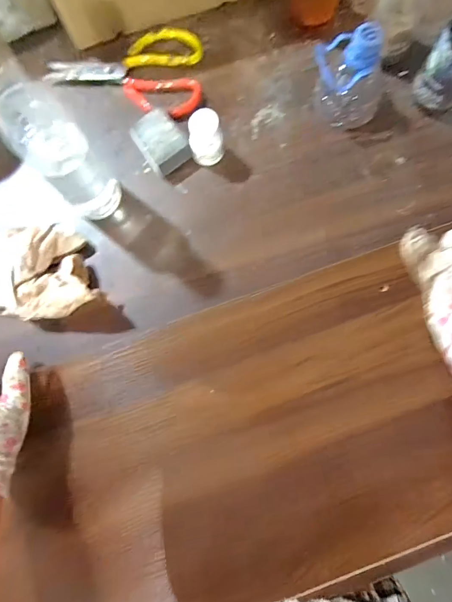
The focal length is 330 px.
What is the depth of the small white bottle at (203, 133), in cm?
41.4
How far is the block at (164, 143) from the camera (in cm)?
42.5
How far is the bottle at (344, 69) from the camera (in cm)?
40.9
